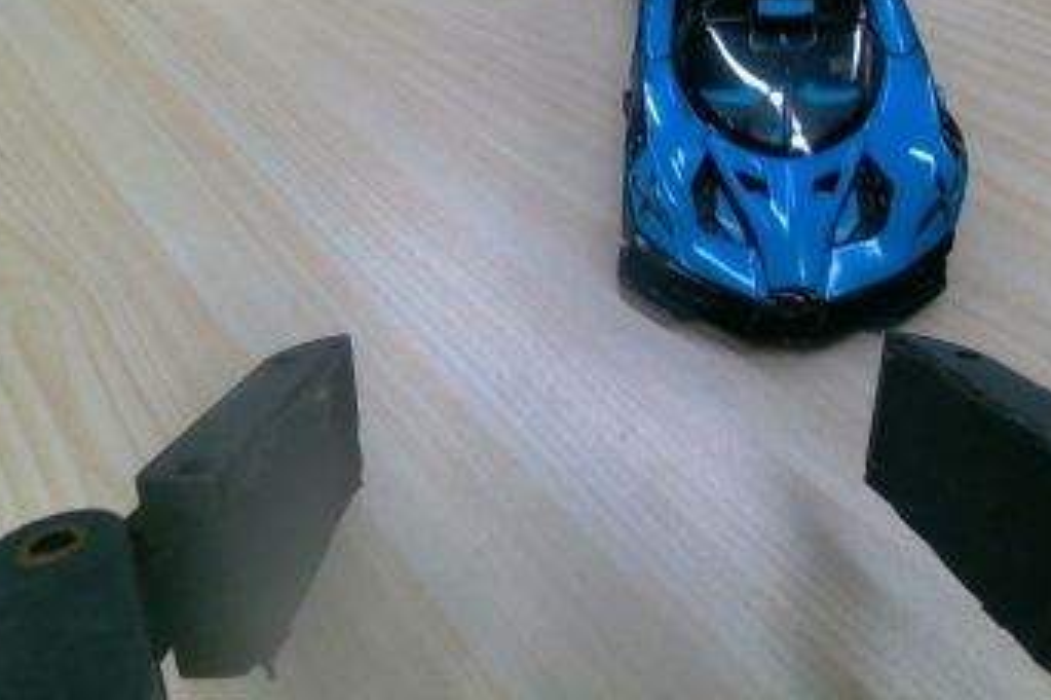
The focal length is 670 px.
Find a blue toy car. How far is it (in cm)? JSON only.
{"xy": [796, 168], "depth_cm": 13.4}
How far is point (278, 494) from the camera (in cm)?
7.4
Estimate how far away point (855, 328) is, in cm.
13.4
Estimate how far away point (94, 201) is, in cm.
18.3
